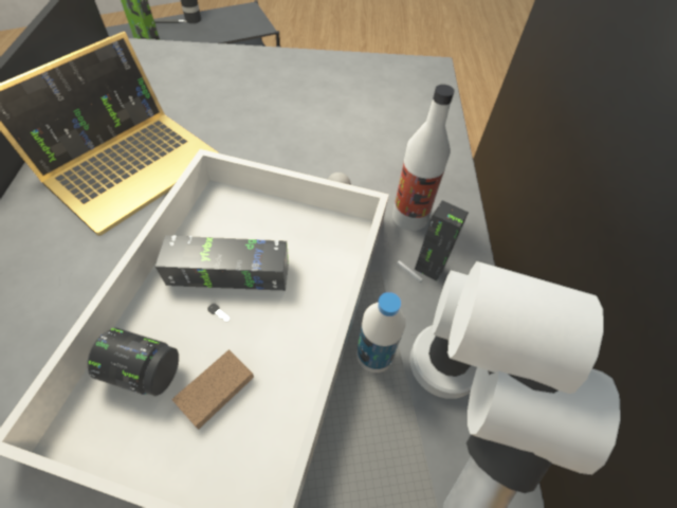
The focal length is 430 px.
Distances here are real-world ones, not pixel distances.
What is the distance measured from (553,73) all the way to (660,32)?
34.6 centimetres

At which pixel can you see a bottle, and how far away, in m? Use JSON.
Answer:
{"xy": [381, 333], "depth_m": 0.601}

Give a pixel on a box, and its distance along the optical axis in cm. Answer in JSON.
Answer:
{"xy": [223, 262], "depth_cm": 74.2}

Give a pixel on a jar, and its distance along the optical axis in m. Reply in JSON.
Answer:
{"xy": [132, 362], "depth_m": 0.621}

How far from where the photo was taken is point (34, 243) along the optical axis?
83.1cm

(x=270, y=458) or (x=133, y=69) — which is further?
(x=133, y=69)

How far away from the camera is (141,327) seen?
0.737 metres

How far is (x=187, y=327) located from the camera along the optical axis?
2.429 ft

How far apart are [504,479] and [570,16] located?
996 mm

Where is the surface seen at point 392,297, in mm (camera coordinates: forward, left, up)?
(582, -73, -59)

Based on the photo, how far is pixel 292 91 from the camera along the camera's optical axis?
3.747 feet

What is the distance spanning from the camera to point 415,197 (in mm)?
808

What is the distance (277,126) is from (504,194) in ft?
2.268

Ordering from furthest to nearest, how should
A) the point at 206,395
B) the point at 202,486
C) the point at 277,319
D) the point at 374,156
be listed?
the point at 374,156, the point at 277,319, the point at 206,395, the point at 202,486

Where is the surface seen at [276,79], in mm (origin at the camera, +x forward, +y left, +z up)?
(1169, 168, 471)

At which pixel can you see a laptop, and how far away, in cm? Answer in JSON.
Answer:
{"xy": [96, 132], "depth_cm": 95.0}

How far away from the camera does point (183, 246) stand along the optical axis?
0.759 m

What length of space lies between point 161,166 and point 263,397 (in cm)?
56.5

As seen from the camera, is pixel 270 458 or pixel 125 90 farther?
pixel 125 90

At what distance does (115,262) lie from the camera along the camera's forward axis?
813mm

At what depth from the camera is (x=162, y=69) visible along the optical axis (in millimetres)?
1176
